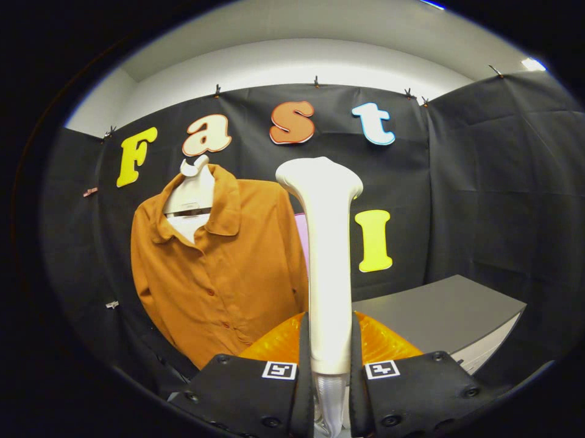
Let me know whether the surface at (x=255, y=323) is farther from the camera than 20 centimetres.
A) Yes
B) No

A

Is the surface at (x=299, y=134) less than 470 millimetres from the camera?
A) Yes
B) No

B

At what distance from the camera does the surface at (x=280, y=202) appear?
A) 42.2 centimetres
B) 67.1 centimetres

A

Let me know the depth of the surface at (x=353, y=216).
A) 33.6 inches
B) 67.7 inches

A

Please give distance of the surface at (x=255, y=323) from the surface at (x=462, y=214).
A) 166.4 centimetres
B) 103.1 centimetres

B

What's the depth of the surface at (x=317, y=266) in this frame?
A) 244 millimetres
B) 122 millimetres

B

